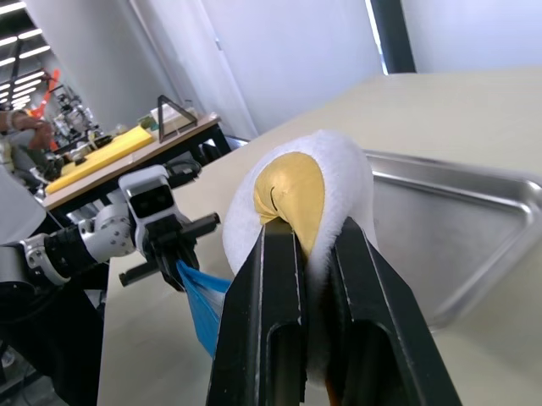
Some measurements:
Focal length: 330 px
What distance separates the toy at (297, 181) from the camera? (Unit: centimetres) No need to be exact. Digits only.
8

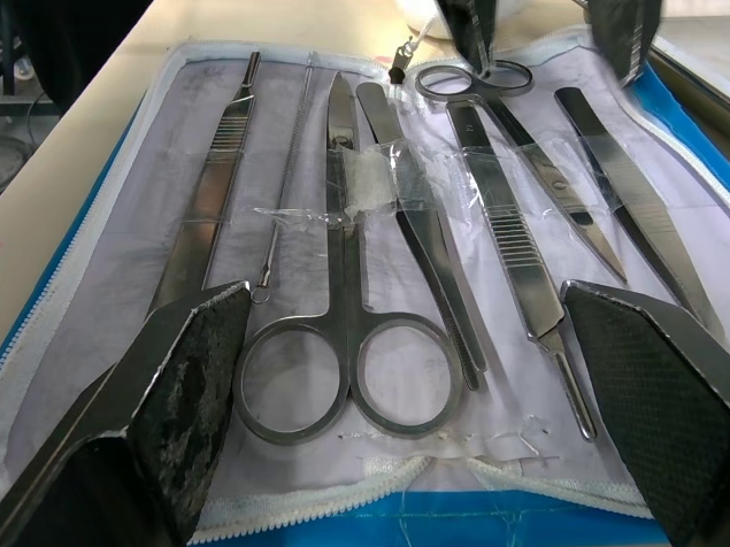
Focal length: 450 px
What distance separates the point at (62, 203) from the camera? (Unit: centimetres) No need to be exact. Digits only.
12

